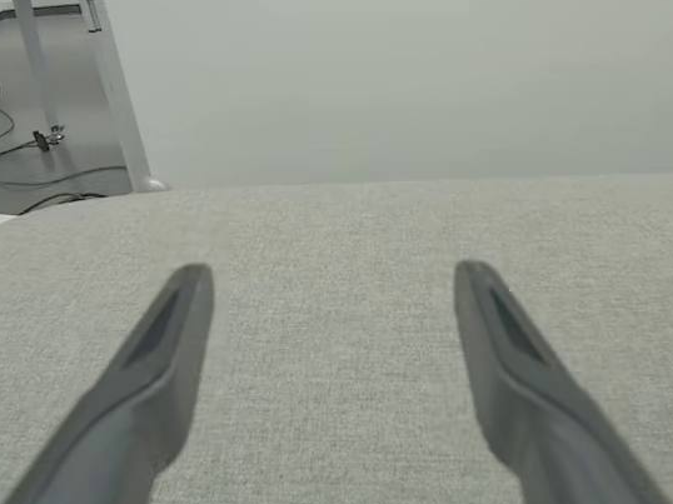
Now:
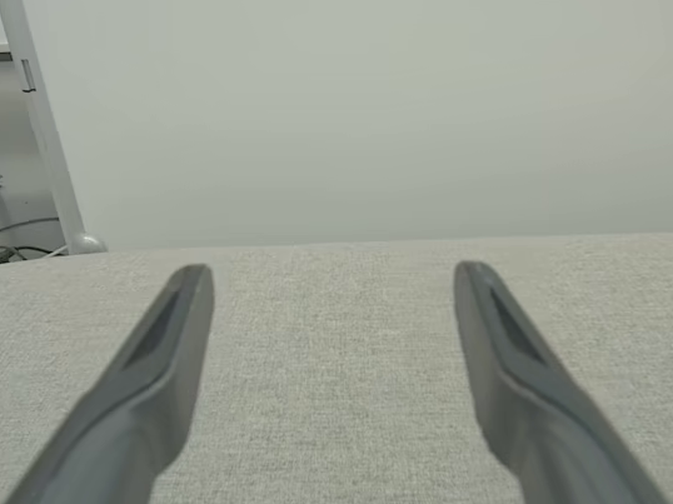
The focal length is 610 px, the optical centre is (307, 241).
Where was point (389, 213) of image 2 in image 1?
[460, 157]
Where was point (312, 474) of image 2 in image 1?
[398, 409]
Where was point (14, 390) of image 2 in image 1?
[93, 321]
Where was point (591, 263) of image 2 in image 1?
out of view
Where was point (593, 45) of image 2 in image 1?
out of view
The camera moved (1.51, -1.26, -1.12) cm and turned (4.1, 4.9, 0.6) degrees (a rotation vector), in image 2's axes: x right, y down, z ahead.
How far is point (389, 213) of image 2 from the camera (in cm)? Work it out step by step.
Same point in image 1: (460, 157)
Lens distortion: small
With the camera's turn undone = (460, 157) rotated by (-4.1, -4.9, -0.6) degrees = (404, 201)
Parallax in x = 404 − 389 = 15 px
Pixels from centre = 404 − 307 = 97 px
Depth = (focal length × move right − pixels from centre × move ahead) / parallax = (610 × 1.51 − 97 × (-1.12)) / 15 = (921.1 − (-108.64)) / 15 = 1029.74 / 15 = 68.6 cm
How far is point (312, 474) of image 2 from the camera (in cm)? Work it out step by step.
Same point in image 1: (398, 409)
Lens distortion: small
With the camera's turn undone = (398, 409) rotated by (-4.1, -4.9, -0.6) degrees = (349, 454)
Parallax in x = 349 − 312 = 37 px
Pixels from centre = 349 − 307 = 42 px
Depth = (focal length × move right − pixels from centre × move ahead) / parallax = (610 × 1.51 − 42 × (-1.12)) / 37 = (921.1 − (-47.04)) / 37 = 968.14 / 37 = 26.2 cm
